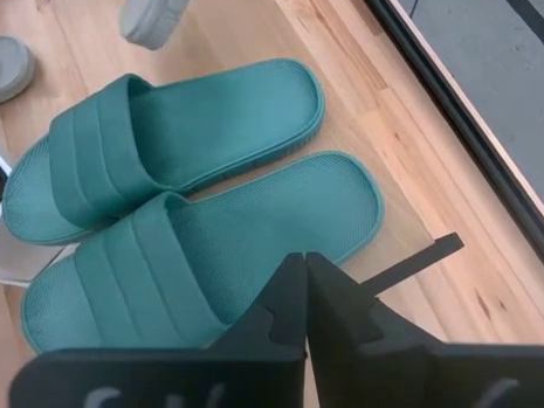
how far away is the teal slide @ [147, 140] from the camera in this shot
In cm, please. 29.3 cm
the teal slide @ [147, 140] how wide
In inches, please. 4.0 in
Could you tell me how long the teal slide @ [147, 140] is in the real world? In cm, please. 25.9 cm
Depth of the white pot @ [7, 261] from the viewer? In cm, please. 35.1 cm
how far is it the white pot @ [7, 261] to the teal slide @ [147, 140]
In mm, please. 193 mm
